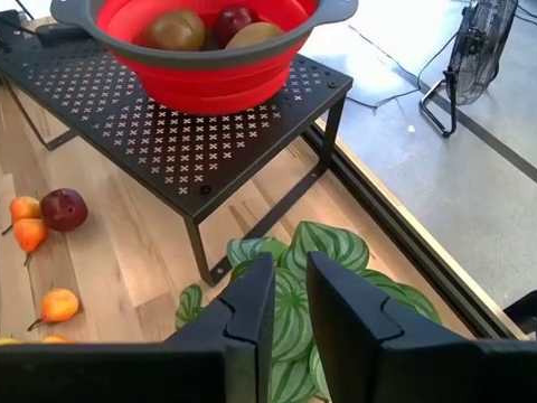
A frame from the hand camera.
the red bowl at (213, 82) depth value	10.2 inches.
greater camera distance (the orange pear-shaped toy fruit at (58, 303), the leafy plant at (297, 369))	The orange pear-shaped toy fruit.
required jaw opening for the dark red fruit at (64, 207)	1.8 inches.
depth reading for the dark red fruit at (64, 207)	15.1 inches.
